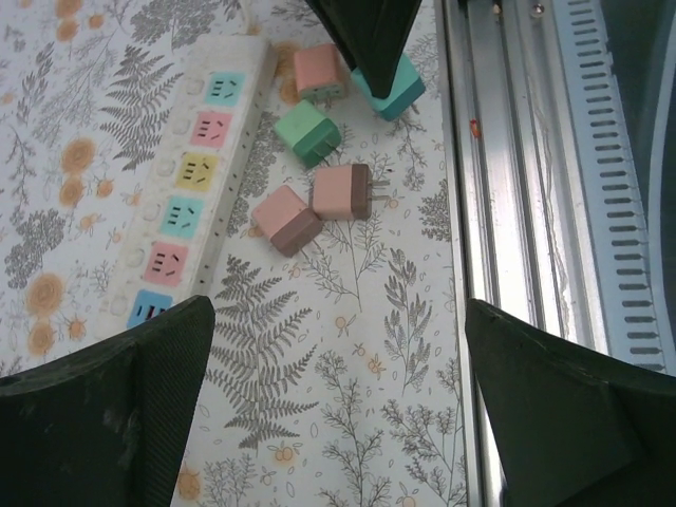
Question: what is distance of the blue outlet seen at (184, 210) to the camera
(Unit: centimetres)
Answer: Estimated at 35.0 cm.

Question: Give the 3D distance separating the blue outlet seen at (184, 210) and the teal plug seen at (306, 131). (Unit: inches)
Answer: Best guess: 4.9 in.

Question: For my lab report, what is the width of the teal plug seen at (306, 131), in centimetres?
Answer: It measures about 4.9 cm.

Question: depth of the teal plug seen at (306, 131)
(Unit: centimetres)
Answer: Looks like 35.0 cm.

